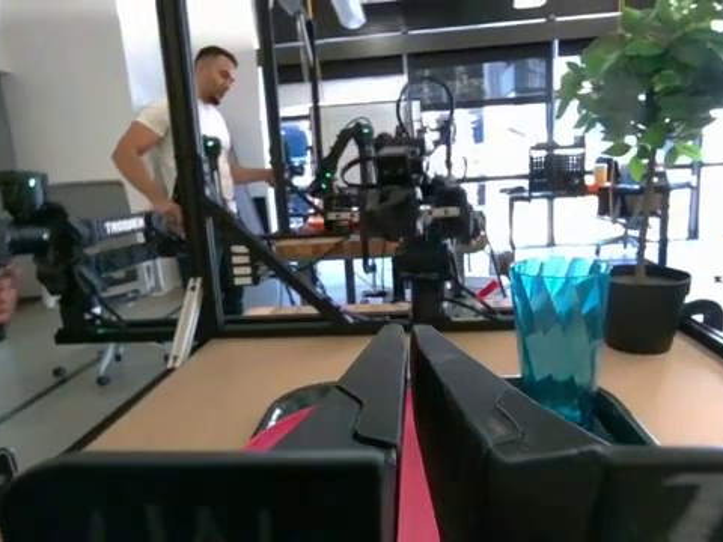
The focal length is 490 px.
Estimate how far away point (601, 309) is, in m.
0.43
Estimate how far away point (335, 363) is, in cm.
70.6
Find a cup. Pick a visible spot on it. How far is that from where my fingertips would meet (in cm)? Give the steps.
Where the fingertips would meet: at (417, 355), depth ≈ 10.9 cm
Cup: at (561, 285), depth ≈ 42.6 cm
Forward = object depth - fingertip depth = 42.6 - 10.9 = 31.7 cm
Right of the fingertips ≈ 15.7 cm
Down from the fingertips ≈ -0.7 cm
Distance = √(forward² + right² + down²) = √(31.7² + 15.7² + (-0.7)²) = 35.4 cm
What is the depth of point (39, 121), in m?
4.32
